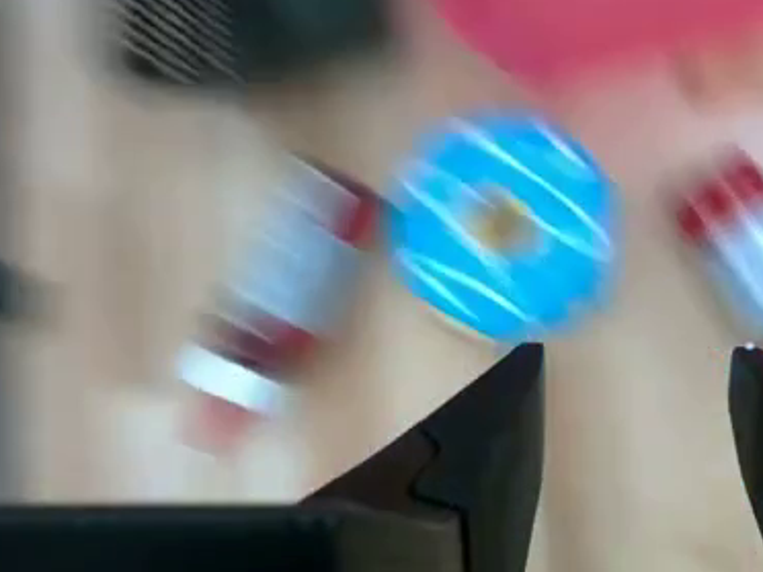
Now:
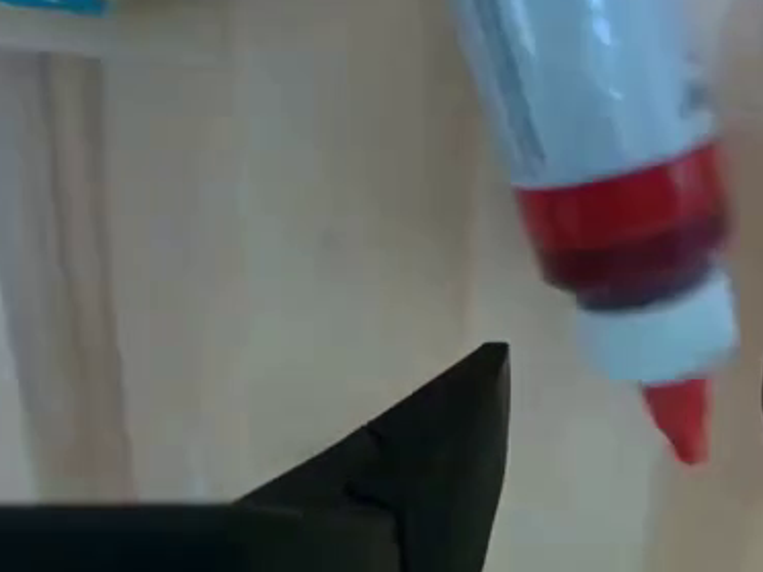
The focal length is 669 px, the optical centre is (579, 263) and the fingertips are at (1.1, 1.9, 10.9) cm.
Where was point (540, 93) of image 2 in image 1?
[761, 296]
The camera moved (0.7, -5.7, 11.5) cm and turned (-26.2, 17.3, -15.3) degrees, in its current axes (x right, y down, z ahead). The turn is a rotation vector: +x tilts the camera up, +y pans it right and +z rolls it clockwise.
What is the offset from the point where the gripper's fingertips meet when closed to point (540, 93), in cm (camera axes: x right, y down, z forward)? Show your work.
Match in image 1: (761, 296)
Lens distortion: small
With the camera's turn undone = (761, 296) rotated by (26.2, -17.3, 15.3) degrees = (586, 3)
Parallax in y = 3 - 93 = -90 px
Pixels from centre = 3 - 263 = -260 px
Depth = (focal length * move down - pixels from centre * move ahead) / parallax = (669 * (-5.7) - (-260) * 11.5) / (-90) = (-3813.3 - (-2990)) / (-90) = -823.3 / (-90) = 9.1 cm
Right of the camera = (x - centre x) * depth / focal length = (540 - 579) * 9.1 / 669 = -0.5 cm
Down from the camera = (y - centre y) * depth / focal length = (93 - 263) * 9.1 / 669 = -2.3 cm
Offset = (right, down, depth) - fingertips = (-0.5, -2.3, 9.1) - (1.1, 1.9, 10.9) = (-1.6, -4.2, -1.8) cm
Between the fingers? no
